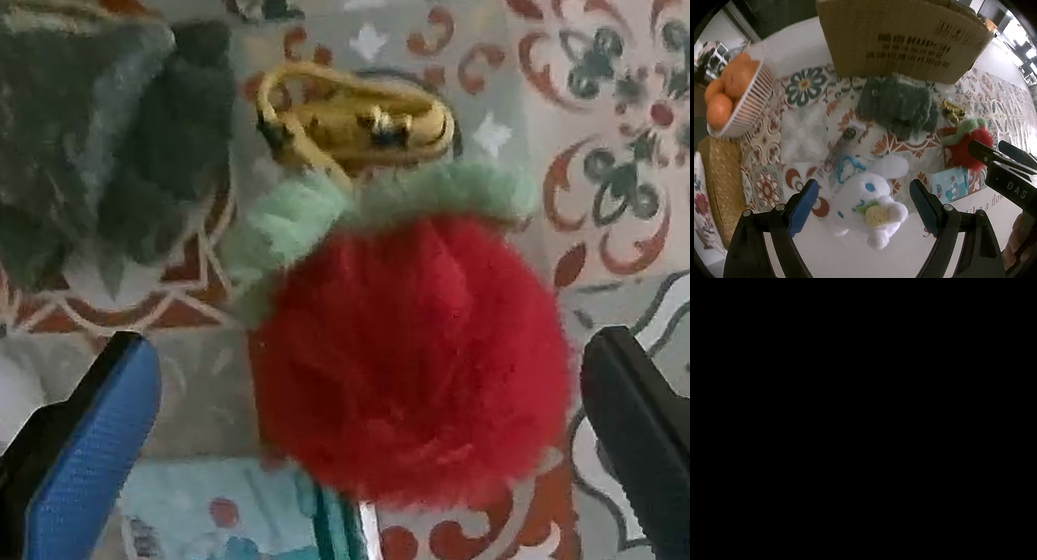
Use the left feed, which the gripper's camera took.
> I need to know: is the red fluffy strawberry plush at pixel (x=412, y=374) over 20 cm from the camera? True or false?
False
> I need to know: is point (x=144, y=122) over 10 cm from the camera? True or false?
True
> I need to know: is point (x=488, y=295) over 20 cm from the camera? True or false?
False
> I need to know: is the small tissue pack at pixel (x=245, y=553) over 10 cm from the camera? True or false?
True
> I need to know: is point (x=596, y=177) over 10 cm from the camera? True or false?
True
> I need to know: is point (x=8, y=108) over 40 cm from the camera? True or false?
False
